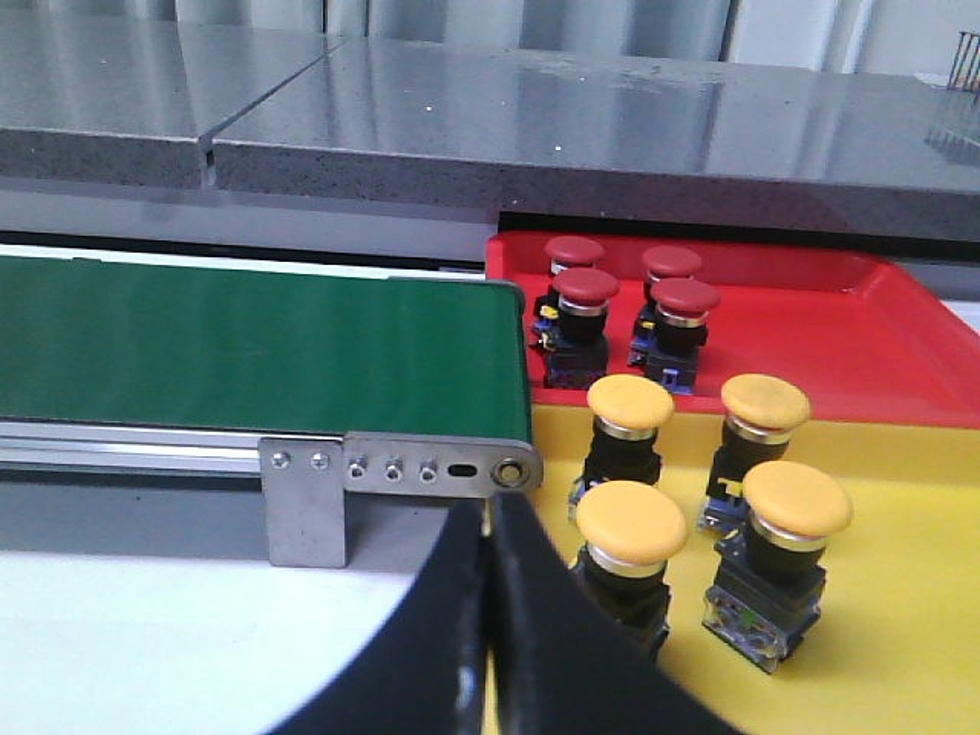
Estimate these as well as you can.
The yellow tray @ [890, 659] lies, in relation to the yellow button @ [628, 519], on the right side of it in the image.
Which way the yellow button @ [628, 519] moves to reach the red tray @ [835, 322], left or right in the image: right.
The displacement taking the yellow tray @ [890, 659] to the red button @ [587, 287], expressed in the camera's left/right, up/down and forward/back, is 4.2 in to the left, 6.3 in up and 4.5 in forward.
